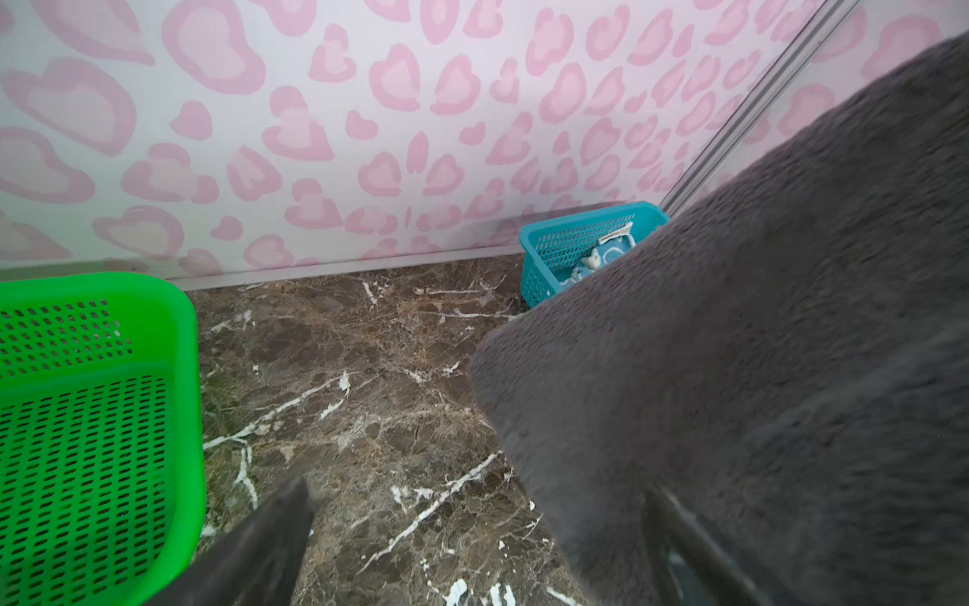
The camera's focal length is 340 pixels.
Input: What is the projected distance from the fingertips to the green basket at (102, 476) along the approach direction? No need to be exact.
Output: ~140 mm
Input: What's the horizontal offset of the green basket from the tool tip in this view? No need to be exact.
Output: Left: 314 mm
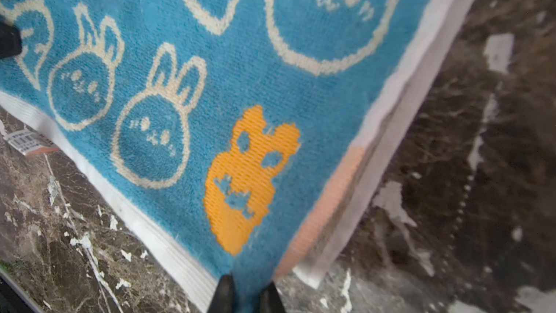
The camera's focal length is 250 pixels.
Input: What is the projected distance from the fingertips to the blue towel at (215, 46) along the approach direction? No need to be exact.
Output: ~56 mm
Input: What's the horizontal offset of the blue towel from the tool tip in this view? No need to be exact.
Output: Left: 11 mm
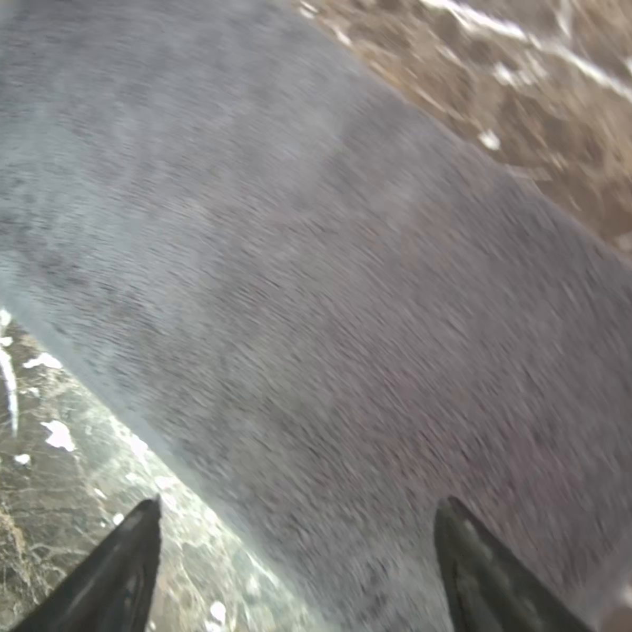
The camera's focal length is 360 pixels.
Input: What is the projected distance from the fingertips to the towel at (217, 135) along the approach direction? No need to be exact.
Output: ~150 mm
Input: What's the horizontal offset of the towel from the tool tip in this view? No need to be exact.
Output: Left: 40 mm
